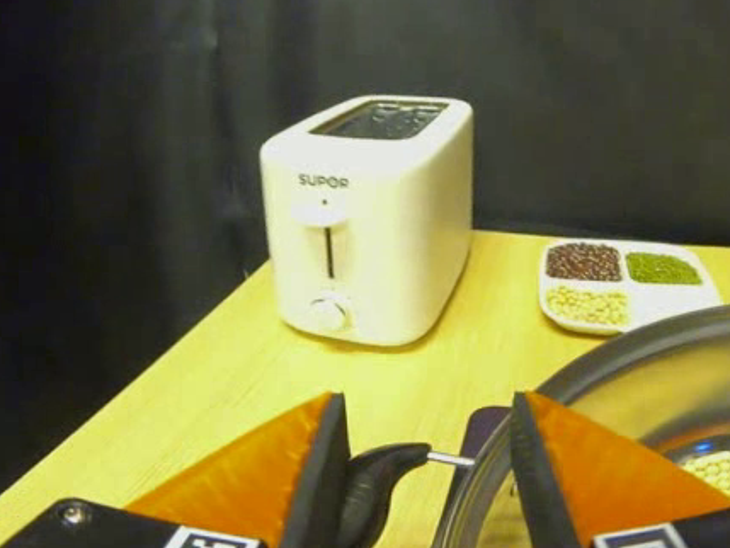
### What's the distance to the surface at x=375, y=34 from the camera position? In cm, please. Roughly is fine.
roughly 50 centimetres

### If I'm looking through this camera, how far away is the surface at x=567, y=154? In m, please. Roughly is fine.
roughly 0.49 metres

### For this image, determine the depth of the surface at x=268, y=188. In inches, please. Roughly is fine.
roughly 13 inches

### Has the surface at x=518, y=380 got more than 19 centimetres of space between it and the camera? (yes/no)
yes

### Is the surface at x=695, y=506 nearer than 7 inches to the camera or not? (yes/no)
yes

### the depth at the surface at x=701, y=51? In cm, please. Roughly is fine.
roughly 37 centimetres

